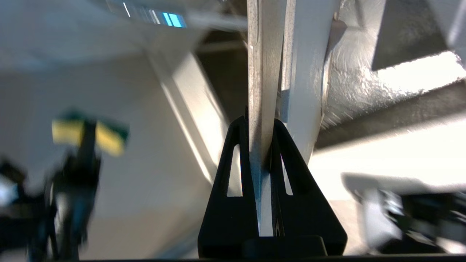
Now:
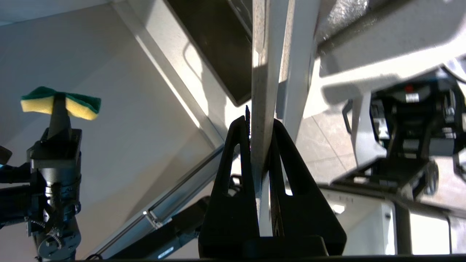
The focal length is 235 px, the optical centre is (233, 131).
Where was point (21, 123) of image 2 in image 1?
[39, 161]
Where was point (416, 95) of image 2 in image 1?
hidden
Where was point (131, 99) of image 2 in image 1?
[148, 146]
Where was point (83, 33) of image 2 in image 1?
[116, 79]
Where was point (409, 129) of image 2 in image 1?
[423, 208]
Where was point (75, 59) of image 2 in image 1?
[103, 103]
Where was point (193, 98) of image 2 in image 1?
[207, 151]
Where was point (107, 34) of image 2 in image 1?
[137, 82]
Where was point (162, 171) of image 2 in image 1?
[165, 223]
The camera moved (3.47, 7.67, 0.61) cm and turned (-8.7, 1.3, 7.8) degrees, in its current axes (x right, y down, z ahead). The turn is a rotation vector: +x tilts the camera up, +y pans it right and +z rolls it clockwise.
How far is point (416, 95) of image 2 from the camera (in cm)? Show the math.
Same point in image 1: hidden, so can't triangulate
Estimated depth ≈ 104.6 cm
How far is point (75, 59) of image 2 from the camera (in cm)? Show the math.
Same point in image 1: (103, 103)
Lens distortion: small
Corrected for the turn = (103, 103) rotated by (8.7, -1.3, -7.8) degrees = (87, 85)
Parallax in y = 85 − 59 = 26 px
Pixels from centre = 85 − 131 = -46 px
Depth = (focal length × move down − pixels from centre × move ahead) ÷ parallax = (235 × 7.67 − (-46) × 0.61) ÷ 26 = (1802.45 − (-28.06)) ÷ 26 = 1830.51 ÷ 26 = 70.4 cm
